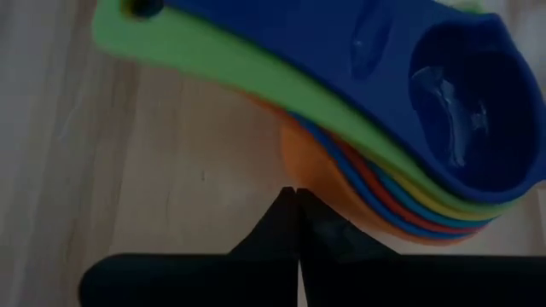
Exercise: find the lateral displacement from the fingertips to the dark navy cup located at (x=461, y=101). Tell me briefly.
That's 2.0 in right.
